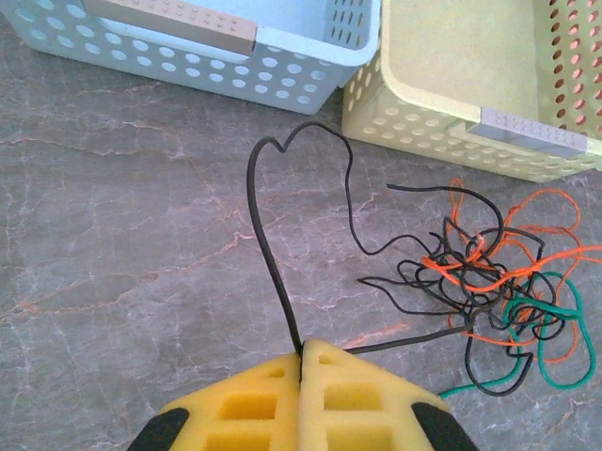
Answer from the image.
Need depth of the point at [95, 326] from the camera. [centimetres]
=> about 21.0 cm
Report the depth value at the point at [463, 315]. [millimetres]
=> about 272 mm
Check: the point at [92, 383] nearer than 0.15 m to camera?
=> no
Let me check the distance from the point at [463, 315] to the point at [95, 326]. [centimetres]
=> about 24.6 cm
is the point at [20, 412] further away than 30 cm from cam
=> no
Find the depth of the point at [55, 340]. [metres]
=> about 0.204 m
